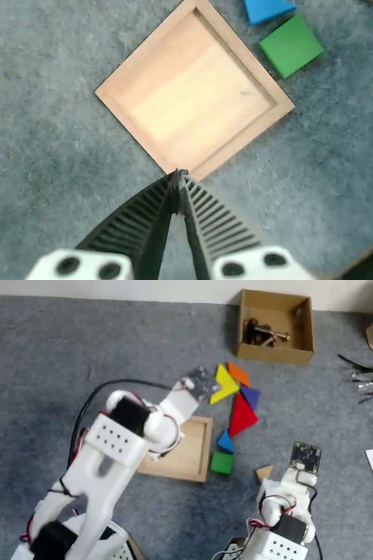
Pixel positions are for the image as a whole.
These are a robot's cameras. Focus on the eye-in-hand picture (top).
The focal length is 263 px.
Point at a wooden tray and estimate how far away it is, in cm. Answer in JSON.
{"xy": [192, 92], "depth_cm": 22.5}
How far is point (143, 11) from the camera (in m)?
0.221
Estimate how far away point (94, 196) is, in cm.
25.8
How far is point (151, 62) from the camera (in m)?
0.226
